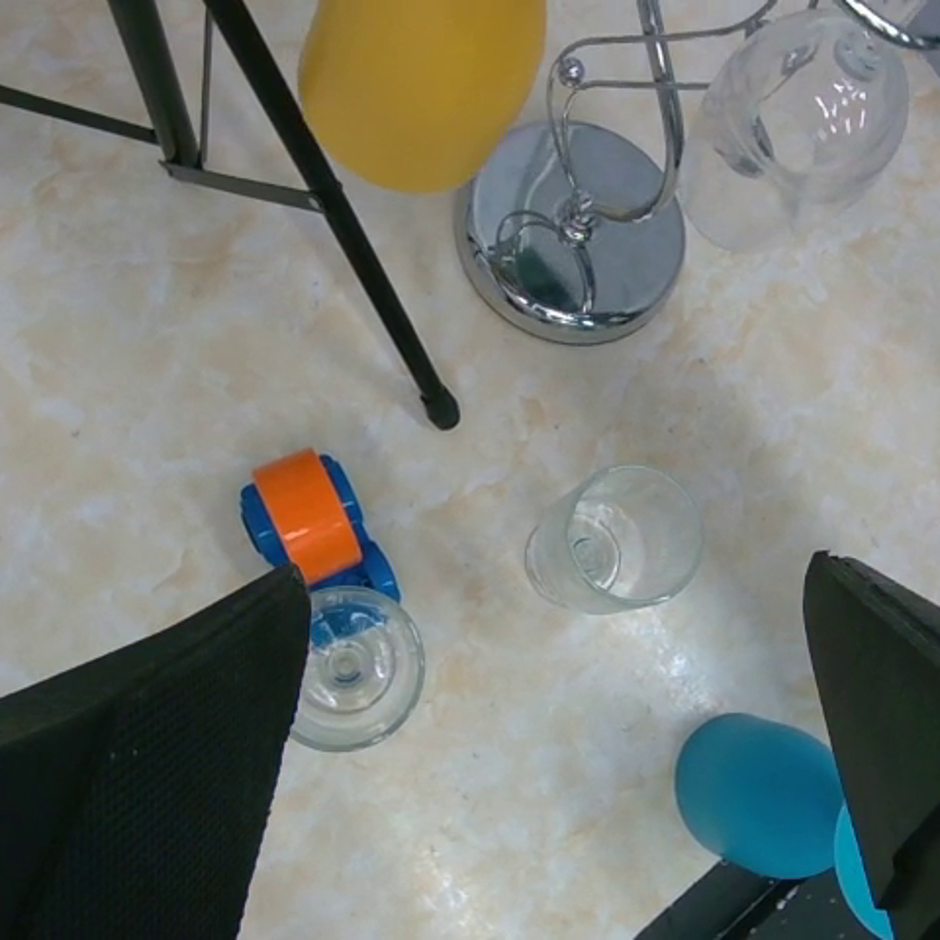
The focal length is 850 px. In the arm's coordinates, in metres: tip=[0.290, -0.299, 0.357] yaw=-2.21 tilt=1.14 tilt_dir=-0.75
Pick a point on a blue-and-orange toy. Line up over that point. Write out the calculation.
Blue-and-orange toy: at (310, 517)
Going straight down, the gripper lands at: (429, 654)
Gap right in the image ≈ -0.060 m
Gap up in the image ≈ 0.060 m
Image right, in the arm's axes = (cos(yaw), sin(yaw)) = (cos(-2.21), sin(-2.21)) = (-0.597, -0.803)
Image up, in the arm's axes = (-sin(yaw), cos(yaw)) = (0.803, -0.597)
Move = gap right × image right + gap up × image up = -0.060 × (-0.597, -0.803) + 0.060 × (0.803, -0.597) = (0.084, 0.012) m
Goal = tip + move = (0.290, -0.299) + (0.084, 0.012) = (0.374, -0.287) m
Distance to move = √(0.084² + 0.012²) = 0.085 m
Lined up before the move (within 0.02 m)? 0.085 ≥ 0.02, so no
